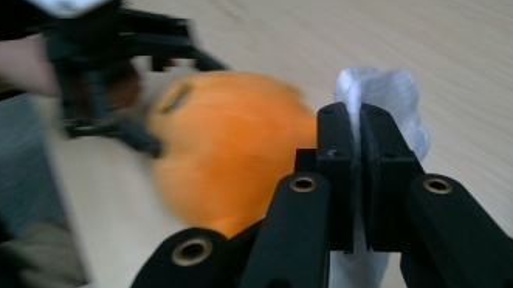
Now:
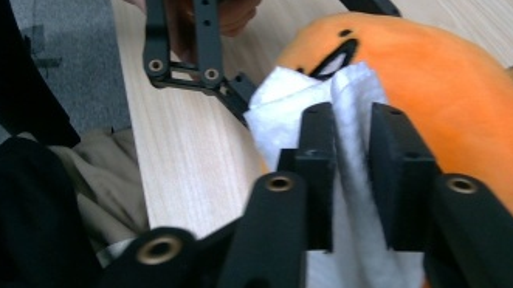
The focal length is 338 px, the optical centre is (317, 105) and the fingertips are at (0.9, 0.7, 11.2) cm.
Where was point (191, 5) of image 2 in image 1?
[86, 86]
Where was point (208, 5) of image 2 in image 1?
[99, 84]
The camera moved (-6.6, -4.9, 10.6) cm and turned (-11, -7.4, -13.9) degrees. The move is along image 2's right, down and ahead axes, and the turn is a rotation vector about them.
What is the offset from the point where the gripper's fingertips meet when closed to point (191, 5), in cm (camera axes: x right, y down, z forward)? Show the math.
Match in image 1: (86, 86)
Lens distortion: small, but the parallax is too slight for a reliable depth
Estimated depth ≈ 15.8 cm
Right of the camera = (x − centre x) × depth / focal length = (191 − 317) × 15.8 / 338 = -5.9 cm
Down from the camera = (y − centre y) × depth / focal length = (5 − 105) × 15.8 / 338 = -4.7 cm
Offset = (right, down, depth) − fingertips = (-5.9, -4.7, 15.8) − (0.9, 0.7, 11.2) = (-6.8, -5.4, 4.6) cm
Would closing now pinch that exact spot? no
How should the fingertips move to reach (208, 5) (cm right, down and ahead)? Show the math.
Match in image 1: (99, 84)
Lens distortion: small
With the camera's turn undone = (99, 84) rotated by (11, 7.4, 13.9) degrees = (167, -24)
Parallax in x = 167 − 208 = -41 px
Pixels from centre = 167 − 317 = -150 px
Depth = (focal length × move right − pixels from centre × move ahead) / parallax = (338 × (-6.6) − (-150) × 10.6) / (-41) = (-2230.8 − (-1590)) / (-41) = -640.8 / (-41) = 15.6 cm
Right of the camera = (x − centre x) × depth / focal length = (208 − 317) × 15.6 / 338 = -5.0 cm
Down from the camera = (y − centre y) × depth / focal length = (5 − 105) × 15.6 / 338 = -4.6 cm
Offset = (right, down, depth) − fingertips = (-5.0, -4.6, 15.6) − (0.9, 0.7, 11.2) = (-5.9, -5.3, 4.4) cm
Would closing now pinch that exact spot? no
